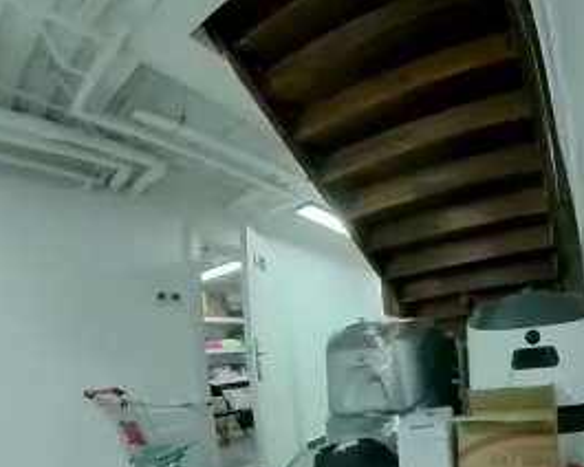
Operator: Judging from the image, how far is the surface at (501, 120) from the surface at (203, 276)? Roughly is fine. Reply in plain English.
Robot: About 9 feet, straight-line.
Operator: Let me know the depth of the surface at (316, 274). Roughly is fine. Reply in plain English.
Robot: Roughly 13 feet.
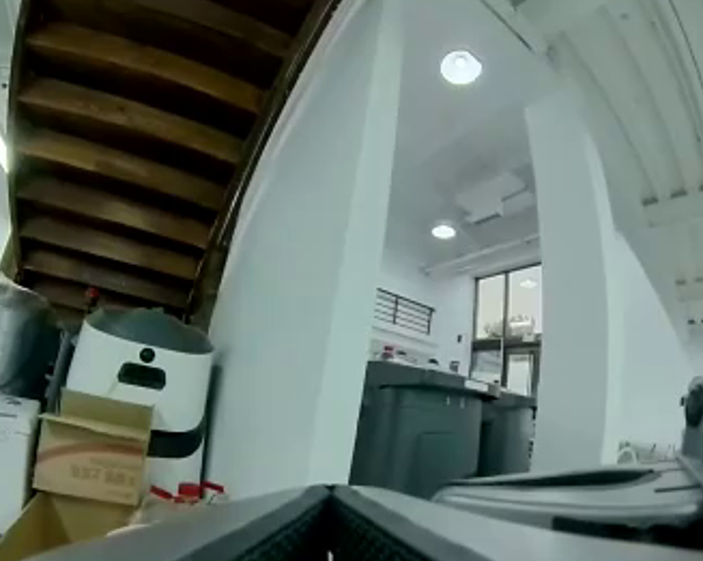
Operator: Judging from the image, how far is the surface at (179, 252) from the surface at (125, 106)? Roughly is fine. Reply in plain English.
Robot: About 3 feet, straight-line.
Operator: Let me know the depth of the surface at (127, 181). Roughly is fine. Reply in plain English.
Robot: Roughly 5 feet.
